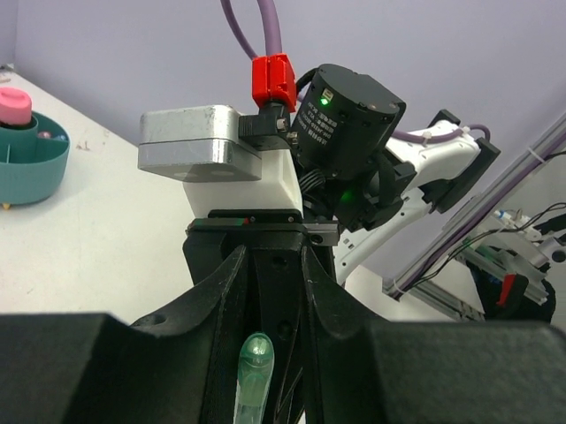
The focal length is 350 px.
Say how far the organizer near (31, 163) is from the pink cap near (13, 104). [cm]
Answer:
Roughly 8.0 cm.
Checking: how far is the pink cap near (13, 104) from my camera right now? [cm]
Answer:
Roughly 45.8 cm.
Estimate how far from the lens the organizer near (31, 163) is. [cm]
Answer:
Roughly 47.1 cm.
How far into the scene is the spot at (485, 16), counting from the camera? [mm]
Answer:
Roughly 549 mm.
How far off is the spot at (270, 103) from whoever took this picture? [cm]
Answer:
Roughly 13.7 cm.
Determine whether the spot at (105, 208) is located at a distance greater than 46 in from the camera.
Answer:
No.
